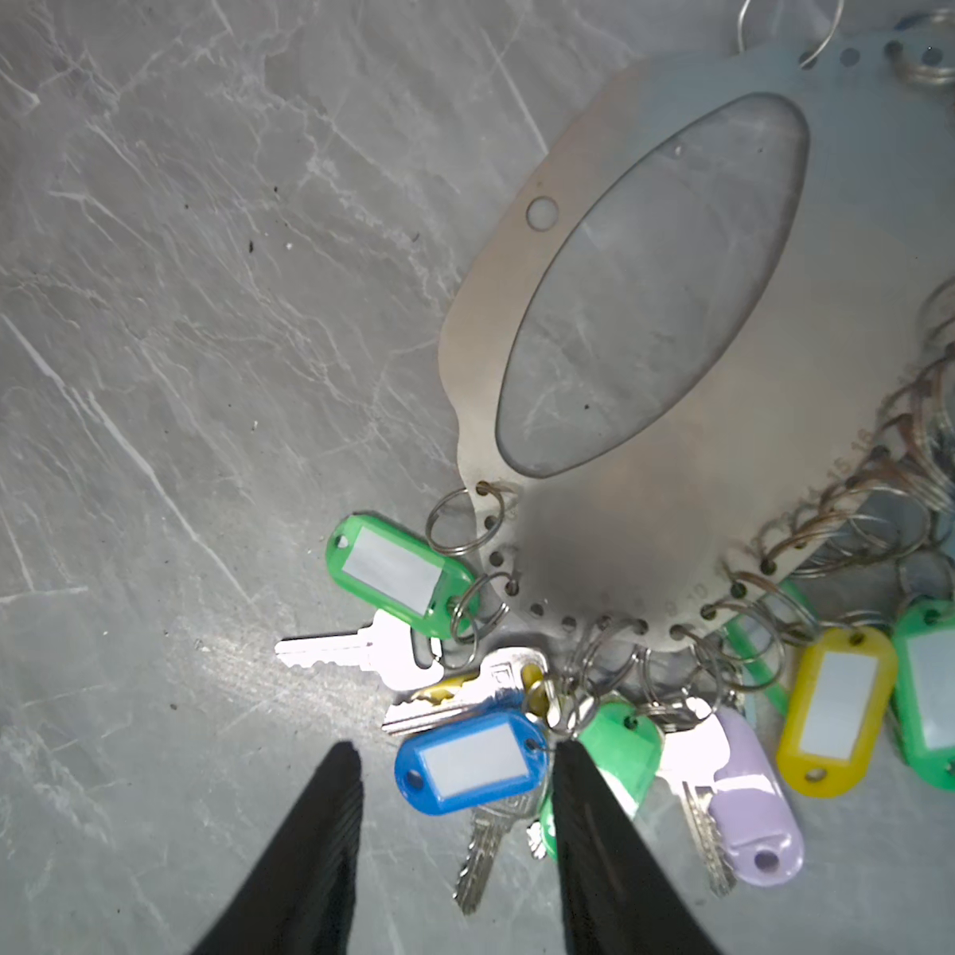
After a horizontal flip of the picture, would the green tag at (943,694) sit further to the right or left than the silver key at (497,687)?
Answer: left
Numbering the items starting from the image's right edge, which gets number 1, the green-tagged key at (386,565) or the yellow tag at (847,674)?
Answer: the yellow tag
Pushing the green tag at (943,694) rightward: does that bring it nearer the image centre?
Answer: no
To shift the view from the yellow tag at (847,674) toward the green-tagged key at (386,565), should the camera pan left or right?
Answer: left
